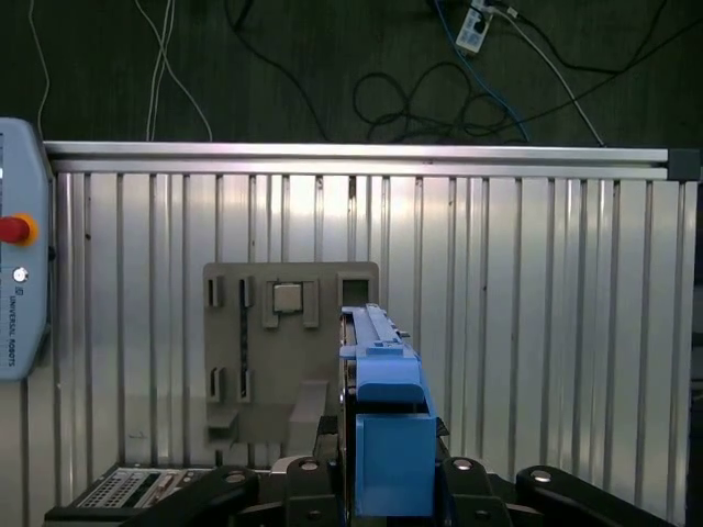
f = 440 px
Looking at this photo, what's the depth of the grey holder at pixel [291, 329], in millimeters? 517
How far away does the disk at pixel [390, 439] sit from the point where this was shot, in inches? 4.4
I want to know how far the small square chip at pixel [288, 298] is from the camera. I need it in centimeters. 50.8
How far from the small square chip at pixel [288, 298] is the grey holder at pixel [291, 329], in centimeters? 3.9
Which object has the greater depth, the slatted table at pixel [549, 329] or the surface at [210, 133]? surface at [210, 133]
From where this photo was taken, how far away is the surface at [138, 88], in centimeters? 135.8
